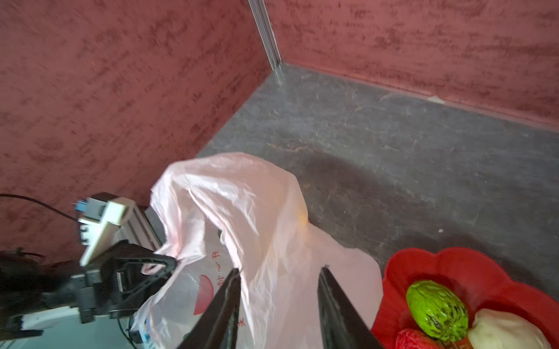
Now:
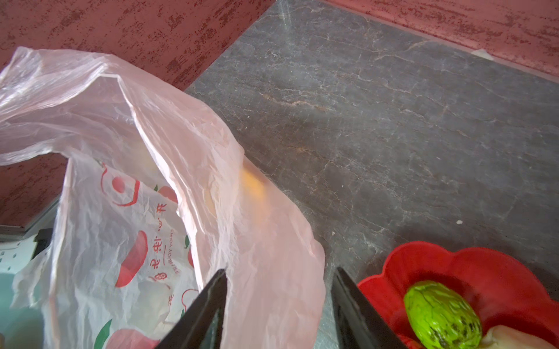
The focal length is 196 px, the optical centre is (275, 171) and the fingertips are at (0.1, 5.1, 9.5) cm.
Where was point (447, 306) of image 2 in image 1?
[436, 296]
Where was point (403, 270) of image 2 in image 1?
[401, 273]
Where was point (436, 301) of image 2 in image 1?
[428, 293]
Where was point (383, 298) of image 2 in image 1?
[388, 299]
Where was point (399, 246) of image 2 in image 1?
[394, 255]
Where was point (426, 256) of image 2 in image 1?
[416, 259]
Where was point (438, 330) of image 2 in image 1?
[432, 315]
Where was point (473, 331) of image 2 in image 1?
[459, 313]
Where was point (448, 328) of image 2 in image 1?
[439, 312]
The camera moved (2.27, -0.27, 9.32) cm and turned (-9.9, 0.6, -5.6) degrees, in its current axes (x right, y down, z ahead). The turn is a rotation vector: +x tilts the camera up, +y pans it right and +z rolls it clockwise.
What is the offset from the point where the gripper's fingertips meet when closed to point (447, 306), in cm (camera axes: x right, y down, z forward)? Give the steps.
Match in image 1: (436, 296)
Lens distortion: small
Without the rotation = (436, 296) rotated by (9.9, -0.6, 5.6) degrees = (408, 265)
Disparity in y = 265 - 306 = -41 px
Pixels from centre = 265 - 171 = 94 px
Depth = (focal length * move down - pixels from centre * move ahead) / disparity = (196 * (-0.27) - 94 * 9.32) / (-41) = (-52.92 - 876.08) / (-41) = -929 / (-41) = 22.7 cm
Right of the camera ≈ 20.0 cm
Down from the camera ≈ 14.7 cm
From the fingertips = (right, down, depth) - fingertips = (20.0, 14.7, 22.7) - (0.1, 5.1, 9.5) = (19.9, 9.6, 13.2) cm
Would closing now pinch that exact spot? no
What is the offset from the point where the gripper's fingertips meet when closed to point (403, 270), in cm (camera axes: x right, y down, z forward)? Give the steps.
Match in image 1: (401, 273)
Lens distortion: small
Without the rotation = (401, 273) rotated by (9.9, -0.6, 5.6) degrees = (381, 243)
Disparity in y = 243 - 270 = -27 px
Pixels from centre = 243 - 171 = 72 px
Depth = (focal length * move down - pixels from centre * move ahead) / disparity = (196 * (-0.27) - 72 * 9.32) / (-27) = (-52.92 - 671.04) / (-27) = -723.96 / (-27) = 26.8 cm
Right of the camera ≈ 17.6 cm
Down from the camera ≈ 12.6 cm
From the fingertips = (right, down, depth) - fingertips = (17.6, 12.6, 26.8) - (0.1, 5.1, 9.5) = (17.5, 7.5, 17.3) cm
Would closing now pinch that exact spot? no
